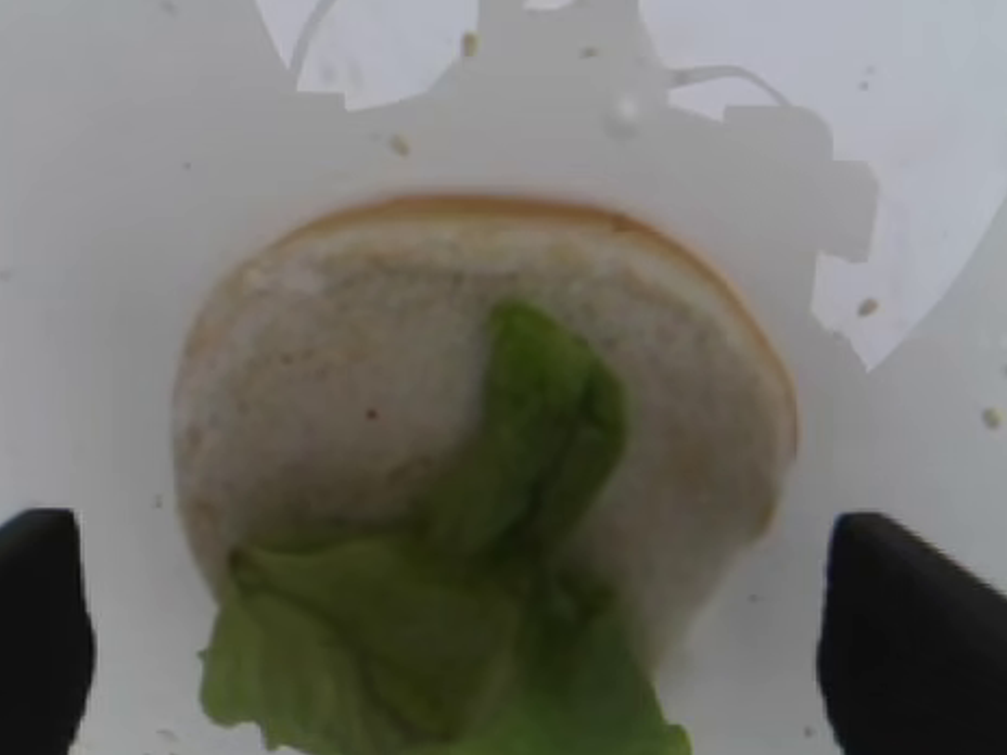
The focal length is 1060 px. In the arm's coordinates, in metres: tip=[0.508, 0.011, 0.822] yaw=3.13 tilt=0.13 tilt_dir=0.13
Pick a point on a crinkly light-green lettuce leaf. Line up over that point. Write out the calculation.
Crinkly light-green lettuce leaf: pixel (465, 671)
Spot straight below the gripper: (476, 486)
Error right in the picture ≈ 0.000 m
Error up in the picture ≈ -0.021 m
Picture right, in the arm's axes = (cos(yaw), sin(yaw)) = (cos(3.13), sin(3.13)) = (-1.000, 0.012)
Picture up, in the arm's axes = (-sin(yaw), cos(yaw)) = (-0.012, -1.000)
Move = error right × picture right + error up × picture up = 0.000 × (-1.000, 0.012) + (-0.021) × (-0.012, -1.000) = (0.000, 0.021) m
Goal = tip + move = (0.508, 0.011) + (0.000, 0.021) = (0.508, 0.032) m
Length of the move = √(0.000² + 0.021²) = 0.021 m
Lined up before the move (within 0.02 m)? 0.021 ≥ 0.02, so no
